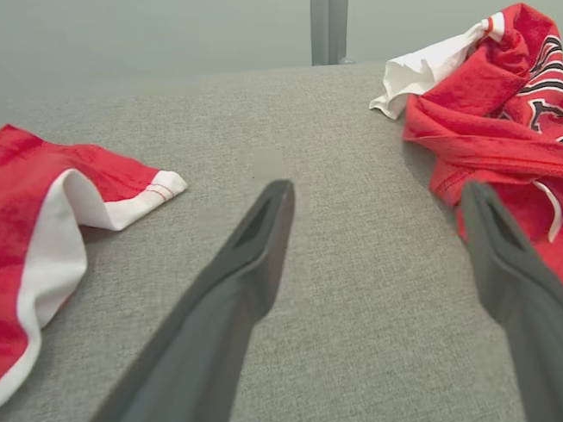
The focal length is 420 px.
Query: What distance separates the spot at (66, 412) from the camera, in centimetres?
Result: Around 19.0 centimetres.
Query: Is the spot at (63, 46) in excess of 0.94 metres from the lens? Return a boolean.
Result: False
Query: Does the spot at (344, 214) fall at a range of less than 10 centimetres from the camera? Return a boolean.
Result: False
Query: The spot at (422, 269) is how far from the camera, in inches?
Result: Around 8.7 inches.
